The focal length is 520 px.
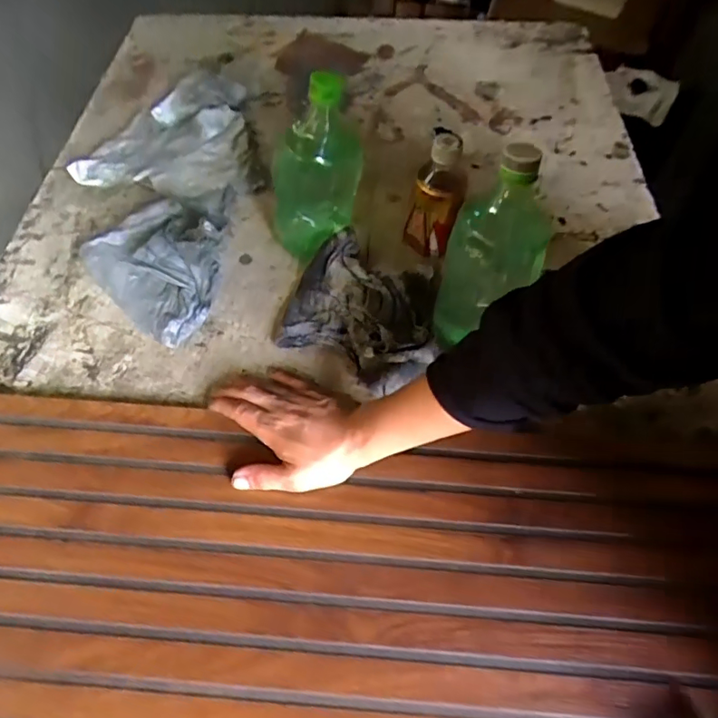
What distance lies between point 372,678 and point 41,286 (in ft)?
1.72

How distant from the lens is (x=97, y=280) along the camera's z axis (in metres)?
0.58

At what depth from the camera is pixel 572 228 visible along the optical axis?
0.66 metres

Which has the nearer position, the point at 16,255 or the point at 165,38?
the point at 16,255

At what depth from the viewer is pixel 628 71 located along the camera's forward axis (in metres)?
2.19

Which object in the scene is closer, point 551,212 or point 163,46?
point 551,212

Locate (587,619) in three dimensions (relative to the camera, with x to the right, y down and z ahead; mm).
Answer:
(172, 196, 392)

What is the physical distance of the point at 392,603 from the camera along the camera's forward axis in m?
0.40

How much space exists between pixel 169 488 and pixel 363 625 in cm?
19.4

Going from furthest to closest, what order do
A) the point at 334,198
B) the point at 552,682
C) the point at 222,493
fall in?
1. the point at 334,198
2. the point at 222,493
3. the point at 552,682

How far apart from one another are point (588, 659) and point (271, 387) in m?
0.33

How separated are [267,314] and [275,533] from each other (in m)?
0.25

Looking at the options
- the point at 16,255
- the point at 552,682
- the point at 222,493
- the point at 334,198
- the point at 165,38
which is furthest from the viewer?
the point at 165,38

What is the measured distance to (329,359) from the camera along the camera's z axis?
53.0 centimetres

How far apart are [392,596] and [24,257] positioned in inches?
22.09

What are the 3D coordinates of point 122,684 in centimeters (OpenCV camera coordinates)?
(-16.6, 22.9, 36.6)

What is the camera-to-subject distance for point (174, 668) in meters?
0.37

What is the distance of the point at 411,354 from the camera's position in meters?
0.50

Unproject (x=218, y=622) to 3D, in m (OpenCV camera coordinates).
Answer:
(-0.104, 0.195, 0.385)

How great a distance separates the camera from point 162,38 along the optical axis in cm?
91.2

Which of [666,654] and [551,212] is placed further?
[551,212]

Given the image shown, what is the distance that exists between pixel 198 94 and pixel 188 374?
1.603ft

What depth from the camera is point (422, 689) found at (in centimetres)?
36.4
